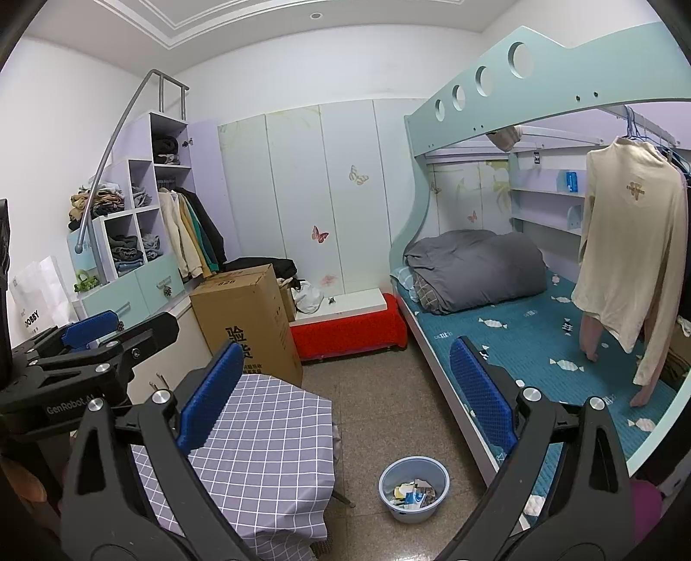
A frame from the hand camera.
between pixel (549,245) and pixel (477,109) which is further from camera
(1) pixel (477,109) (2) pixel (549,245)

2

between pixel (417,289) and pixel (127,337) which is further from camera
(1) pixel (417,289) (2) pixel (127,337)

1

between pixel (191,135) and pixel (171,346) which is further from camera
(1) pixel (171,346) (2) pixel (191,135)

2

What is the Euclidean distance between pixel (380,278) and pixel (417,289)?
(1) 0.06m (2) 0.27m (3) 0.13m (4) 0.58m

4

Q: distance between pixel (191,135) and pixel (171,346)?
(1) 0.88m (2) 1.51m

2

